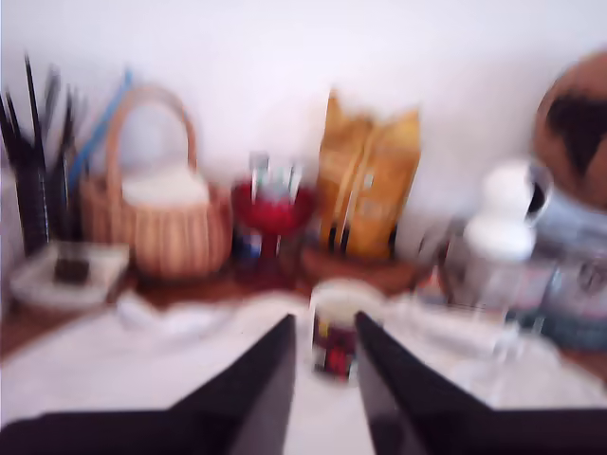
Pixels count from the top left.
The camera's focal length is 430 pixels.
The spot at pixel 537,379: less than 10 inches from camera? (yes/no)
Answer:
No
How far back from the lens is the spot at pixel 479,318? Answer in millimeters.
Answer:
It's 552 millimeters away.
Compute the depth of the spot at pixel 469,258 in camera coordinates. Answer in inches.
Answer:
Estimated at 22.1 inches.
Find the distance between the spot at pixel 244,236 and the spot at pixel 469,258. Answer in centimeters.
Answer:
Straight line: 30.5 centimeters.
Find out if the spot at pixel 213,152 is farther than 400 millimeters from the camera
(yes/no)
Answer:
Yes
